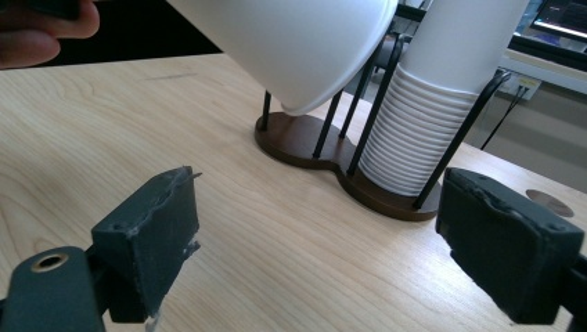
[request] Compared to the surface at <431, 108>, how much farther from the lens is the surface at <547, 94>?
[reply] about 0.962 m
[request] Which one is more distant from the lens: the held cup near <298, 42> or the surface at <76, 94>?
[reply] the surface at <76, 94>
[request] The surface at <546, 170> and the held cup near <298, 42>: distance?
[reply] about 1.567 m
